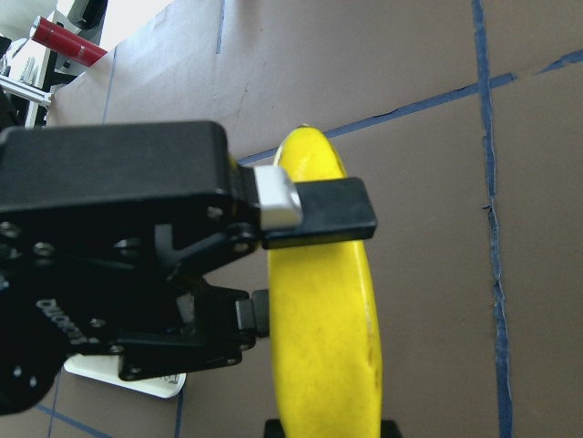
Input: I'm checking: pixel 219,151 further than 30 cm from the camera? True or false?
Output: false
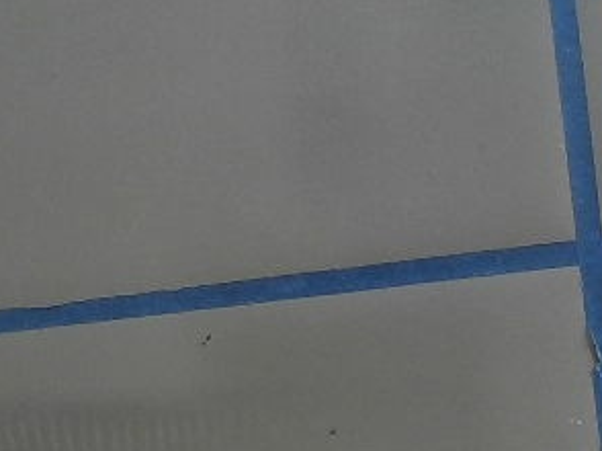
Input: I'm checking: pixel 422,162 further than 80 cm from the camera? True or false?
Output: false
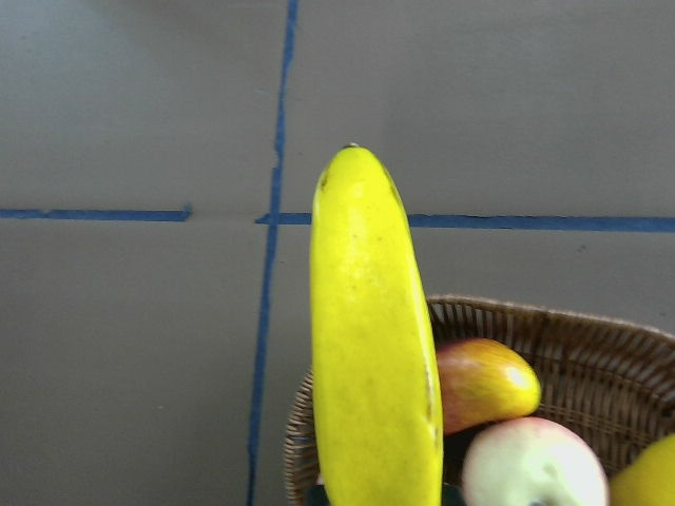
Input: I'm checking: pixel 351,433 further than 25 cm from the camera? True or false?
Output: false
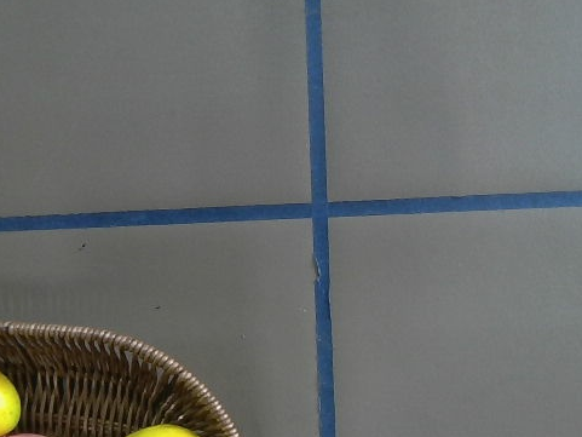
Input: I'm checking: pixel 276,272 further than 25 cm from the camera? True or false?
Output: true
